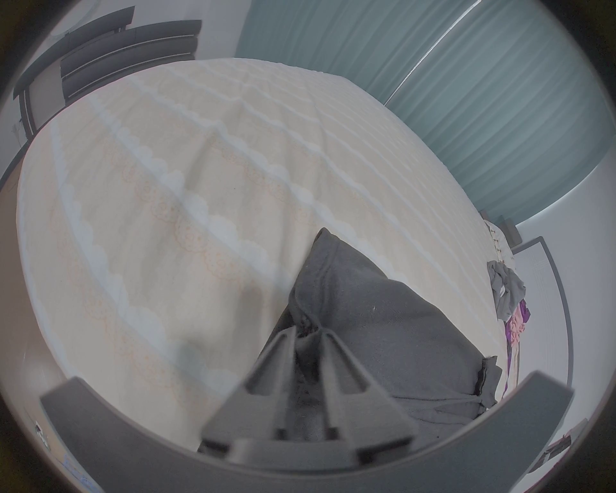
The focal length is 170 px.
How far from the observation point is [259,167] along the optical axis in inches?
5.64

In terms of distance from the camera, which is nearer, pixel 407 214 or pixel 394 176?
pixel 407 214

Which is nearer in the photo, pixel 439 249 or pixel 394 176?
pixel 439 249

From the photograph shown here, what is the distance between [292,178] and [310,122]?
0.150 metres

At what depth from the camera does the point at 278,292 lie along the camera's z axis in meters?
0.109

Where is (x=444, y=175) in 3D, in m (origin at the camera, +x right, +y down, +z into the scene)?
(0.668, -0.347, 0.622)

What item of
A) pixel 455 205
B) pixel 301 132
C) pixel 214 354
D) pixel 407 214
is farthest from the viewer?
pixel 455 205

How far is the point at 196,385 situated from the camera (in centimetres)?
6.5

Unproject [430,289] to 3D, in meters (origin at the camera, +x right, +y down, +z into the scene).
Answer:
(0.163, 0.057, 0.185)

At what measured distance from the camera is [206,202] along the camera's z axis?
0.109 metres

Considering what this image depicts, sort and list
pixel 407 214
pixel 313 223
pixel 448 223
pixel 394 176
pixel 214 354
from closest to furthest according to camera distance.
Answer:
pixel 214 354 < pixel 313 223 < pixel 407 214 < pixel 394 176 < pixel 448 223

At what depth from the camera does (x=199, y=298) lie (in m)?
0.086

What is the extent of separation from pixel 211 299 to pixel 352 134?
344 mm

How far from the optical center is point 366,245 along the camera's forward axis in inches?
6.40

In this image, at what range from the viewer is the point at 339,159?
0.211 m

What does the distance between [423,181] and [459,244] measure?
184 millimetres

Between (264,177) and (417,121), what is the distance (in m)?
1.551

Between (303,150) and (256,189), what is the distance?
91 millimetres

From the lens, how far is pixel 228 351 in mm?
81

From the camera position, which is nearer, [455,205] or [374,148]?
[374,148]

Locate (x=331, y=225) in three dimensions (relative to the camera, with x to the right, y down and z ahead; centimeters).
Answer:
(2.3, -2.0, 15.3)

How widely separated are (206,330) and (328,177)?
0.181 m

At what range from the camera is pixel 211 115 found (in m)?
0.148
